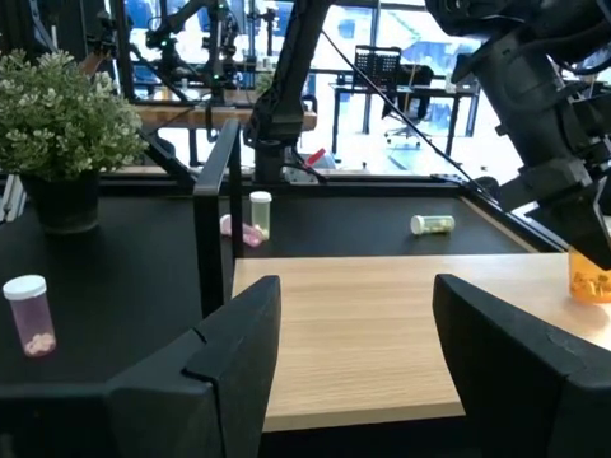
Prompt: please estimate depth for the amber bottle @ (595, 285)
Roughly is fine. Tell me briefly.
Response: Around 34 cm.

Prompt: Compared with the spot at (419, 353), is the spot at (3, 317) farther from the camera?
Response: yes

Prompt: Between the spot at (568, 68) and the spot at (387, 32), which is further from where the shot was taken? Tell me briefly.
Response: The spot at (387, 32) lies farther out.

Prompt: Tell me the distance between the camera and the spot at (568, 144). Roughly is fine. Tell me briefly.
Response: That's 31 cm.

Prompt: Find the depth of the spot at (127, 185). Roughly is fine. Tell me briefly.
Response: Estimated at 71 cm.

